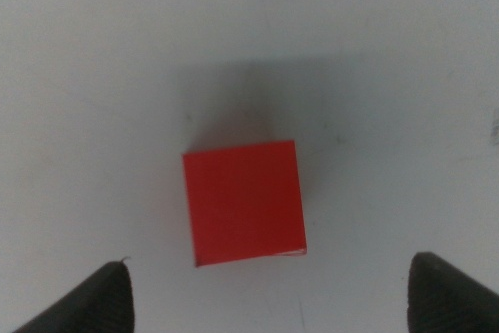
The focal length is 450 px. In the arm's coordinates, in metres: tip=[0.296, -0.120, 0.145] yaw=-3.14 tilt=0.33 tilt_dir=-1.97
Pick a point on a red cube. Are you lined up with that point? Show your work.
Red cube: pixel (244, 203)
Spot straight below the gripper: (245, 228)
Offset right in the image ≈ 0.000 m
Offset up in the image ≈ 0.011 m
Image right, in the arm's axes = (cos(yaw), sin(yaw)) = (cos(-3.14), sin(-3.14)) = (-1.000, -0.002)
Image up, in the arm's axes = (-sin(yaw), cos(yaw)) = (0.002, -1.000)
Move = offset right × image right + offset up × image up = 0.000 × (-1.000, -0.002) + 0.011 × (0.002, -1.000) = (0.000, -0.011) m
Target = tip + move = (0.296, -0.120) + (0.000, -0.011) = (0.296, -0.131) m
Length of the move = √(0.000² + (-0.011)²) = 0.011 m
Lined up (within 0.02 m)? 0.011 < 0.02, so yes
